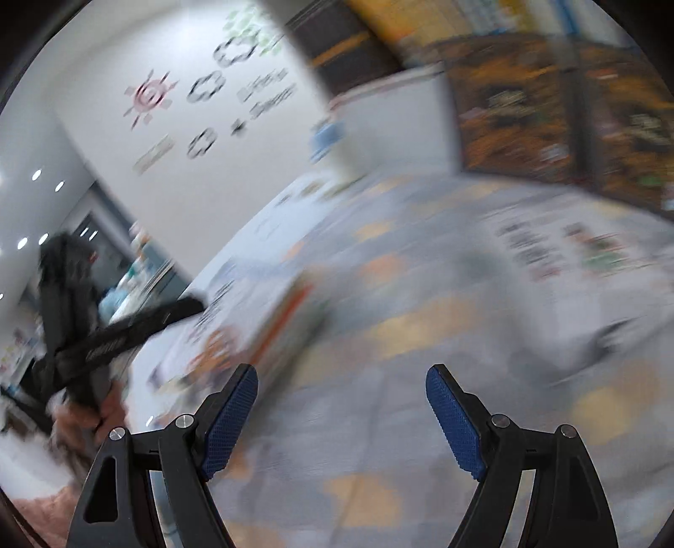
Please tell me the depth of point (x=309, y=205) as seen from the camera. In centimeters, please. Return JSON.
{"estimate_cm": 55.9}
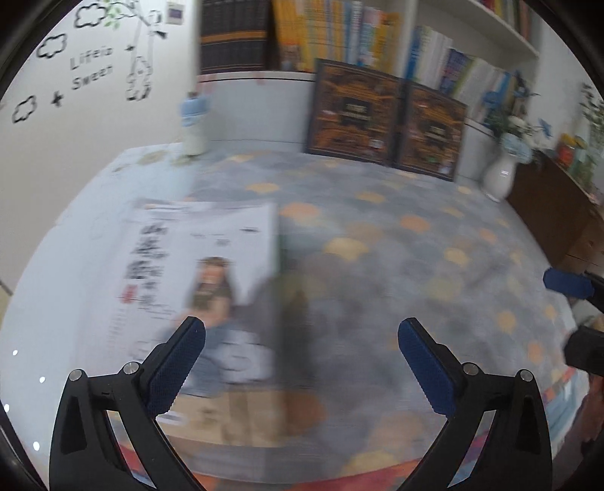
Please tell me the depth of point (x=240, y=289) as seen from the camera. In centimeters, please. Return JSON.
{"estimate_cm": 17.1}
